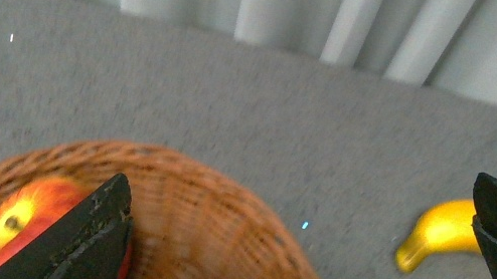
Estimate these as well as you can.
If you kept only the pixel columns with index above width / 2, would the apple at (32,209) still be visible?
a) yes b) no
b
If the apple at (32,209) were nudged slightly rightward in the image, would it get farther sideways from the banana at (439,240)?
a) no b) yes
a
If I crop the image to keep only what lies left of the gripper, will the banana at (439,240) still be in the crop?
a) no b) yes
a
Dragging both straight at the camera, does the banana at (439,240) reach it after the apple at (32,209)?
a) no b) yes
b
